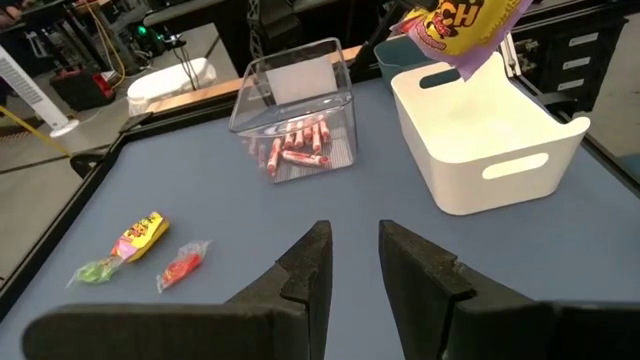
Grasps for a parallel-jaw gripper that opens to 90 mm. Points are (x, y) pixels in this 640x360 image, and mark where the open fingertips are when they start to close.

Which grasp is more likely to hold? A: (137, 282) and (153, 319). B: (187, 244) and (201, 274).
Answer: B

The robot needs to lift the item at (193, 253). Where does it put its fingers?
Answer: [[172, 252], [200, 274]]

